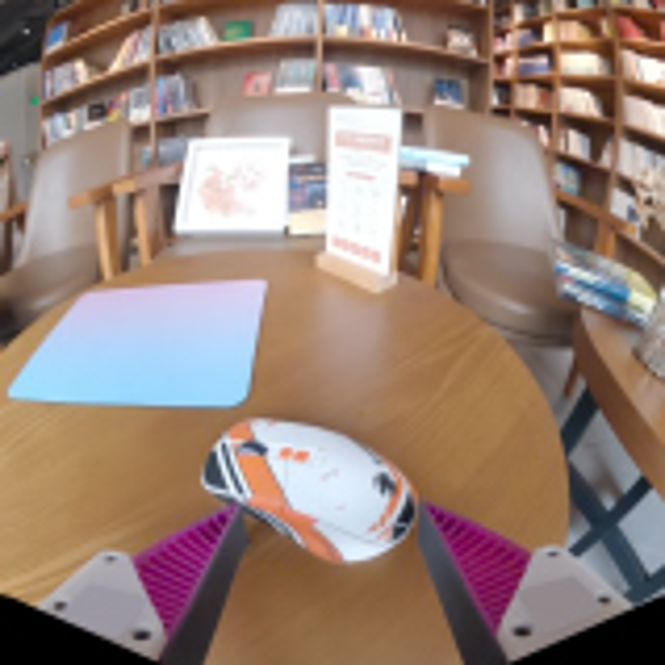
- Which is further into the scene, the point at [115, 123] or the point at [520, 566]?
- the point at [115, 123]
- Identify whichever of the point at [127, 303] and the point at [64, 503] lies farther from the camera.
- the point at [127, 303]
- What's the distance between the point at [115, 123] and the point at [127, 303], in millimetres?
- 914 mm
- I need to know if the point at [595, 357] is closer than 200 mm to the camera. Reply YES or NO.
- NO
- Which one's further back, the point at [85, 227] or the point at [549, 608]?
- the point at [85, 227]
